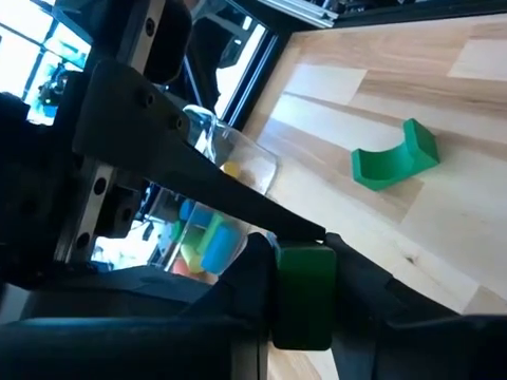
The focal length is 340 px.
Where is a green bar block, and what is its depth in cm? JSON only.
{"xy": [380, 168], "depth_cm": 28.8}
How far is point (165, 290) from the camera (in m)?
0.112
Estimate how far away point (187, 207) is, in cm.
56.4
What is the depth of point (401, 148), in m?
0.280
